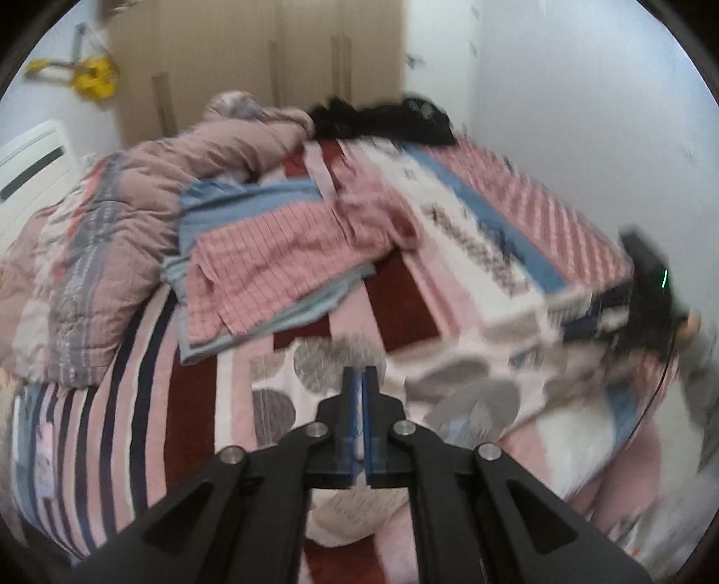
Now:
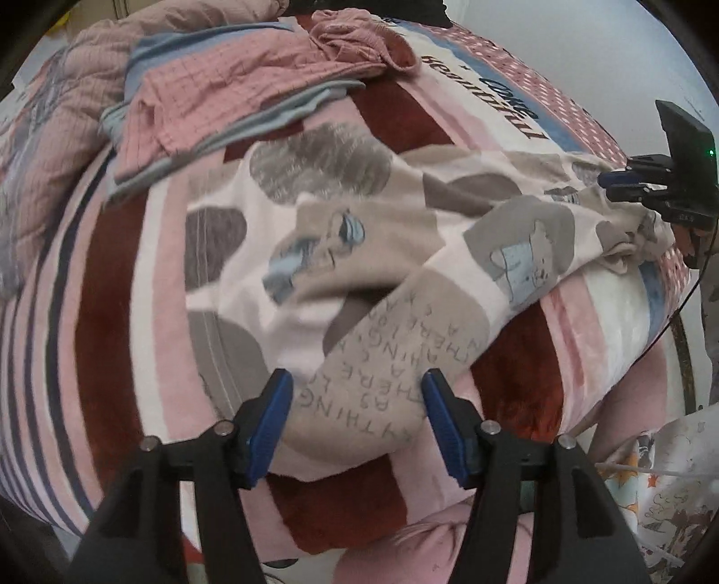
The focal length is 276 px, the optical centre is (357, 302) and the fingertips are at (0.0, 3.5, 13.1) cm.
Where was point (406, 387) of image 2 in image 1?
[381, 504]
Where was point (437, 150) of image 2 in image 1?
[421, 348]
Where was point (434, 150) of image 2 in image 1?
[419, 348]
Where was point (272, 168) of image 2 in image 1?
[309, 365]
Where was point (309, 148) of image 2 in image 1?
[333, 351]
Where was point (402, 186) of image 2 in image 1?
[391, 389]
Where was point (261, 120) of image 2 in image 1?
[298, 311]
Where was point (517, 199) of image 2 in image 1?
[469, 385]
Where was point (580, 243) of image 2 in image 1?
[526, 402]
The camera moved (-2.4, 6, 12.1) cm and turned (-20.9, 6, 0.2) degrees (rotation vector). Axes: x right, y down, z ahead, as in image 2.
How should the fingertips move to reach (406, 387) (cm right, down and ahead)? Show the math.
Match in image 1: (381, 504)
Lens distortion: too large to triangulate
Depth ≈ 11.2 cm
Right of the camera ≈ 2.1 cm
Down from the camera ≈ 3.6 cm
From the fingertips = (right, down, depth) - fingertips = (2.1, 3.6, 11.2) - (0.0, 3.5, 13.1) = (2.1, 0.1, -1.9) cm
Between the fingers? maybe
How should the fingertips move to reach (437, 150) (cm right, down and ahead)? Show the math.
Match in image 1: (421, 348)
Lens distortion: too large to triangulate
Depth ≈ 19.0 cm
Right of the camera ≈ 6.4 cm
Down from the camera ≈ -12.1 cm
From the fingertips = (right, down, depth) - fingertips = (6.4, -12.1, 19.0) - (0.0, 3.5, 13.1) = (6.4, -15.6, 5.9) cm
Between the fingers? no
